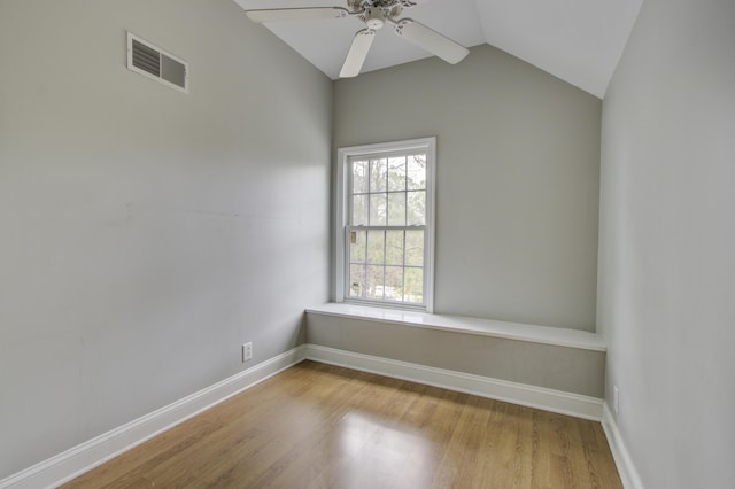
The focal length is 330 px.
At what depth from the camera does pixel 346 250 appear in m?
3.60

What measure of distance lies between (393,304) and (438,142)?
1.64m

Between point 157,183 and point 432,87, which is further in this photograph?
point 432,87

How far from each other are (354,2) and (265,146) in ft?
4.64

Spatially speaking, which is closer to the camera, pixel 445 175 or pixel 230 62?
pixel 230 62

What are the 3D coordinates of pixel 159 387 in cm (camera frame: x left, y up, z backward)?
(127, -87, -201)

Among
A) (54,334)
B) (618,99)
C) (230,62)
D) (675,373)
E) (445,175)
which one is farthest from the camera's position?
(445,175)

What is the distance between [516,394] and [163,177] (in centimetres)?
285

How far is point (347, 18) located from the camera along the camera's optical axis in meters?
2.61

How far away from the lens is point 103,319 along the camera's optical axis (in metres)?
1.74

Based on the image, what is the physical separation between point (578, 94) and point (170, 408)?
3.67 meters

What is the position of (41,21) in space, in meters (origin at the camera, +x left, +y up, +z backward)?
(1.48, 1.01, -1.50)

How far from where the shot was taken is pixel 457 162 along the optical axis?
119 inches

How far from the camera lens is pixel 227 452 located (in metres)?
1.85

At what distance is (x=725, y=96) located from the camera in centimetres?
85

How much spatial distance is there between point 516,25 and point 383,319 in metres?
2.46

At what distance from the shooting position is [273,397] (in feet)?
8.16

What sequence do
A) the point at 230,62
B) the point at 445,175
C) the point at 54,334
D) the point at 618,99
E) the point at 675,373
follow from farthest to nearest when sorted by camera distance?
the point at 445,175
the point at 230,62
the point at 618,99
the point at 54,334
the point at 675,373

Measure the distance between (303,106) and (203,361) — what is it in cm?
237

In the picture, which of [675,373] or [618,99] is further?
[618,99]

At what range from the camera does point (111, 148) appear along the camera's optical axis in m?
1.76

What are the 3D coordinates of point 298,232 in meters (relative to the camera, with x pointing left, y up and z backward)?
(0.66, 0.11, -3.12)

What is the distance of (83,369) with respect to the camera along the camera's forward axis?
167 cm
